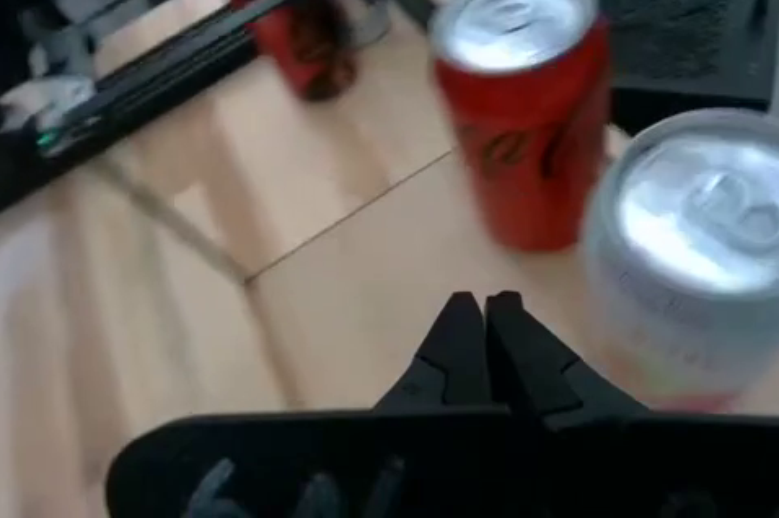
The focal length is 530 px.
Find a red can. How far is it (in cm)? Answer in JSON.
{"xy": [519, 26], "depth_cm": 18.0}
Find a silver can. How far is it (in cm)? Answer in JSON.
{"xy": [717, 230], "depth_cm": 12.5}
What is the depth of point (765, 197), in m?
0.13
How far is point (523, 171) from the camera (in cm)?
21.1
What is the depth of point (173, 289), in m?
0.38
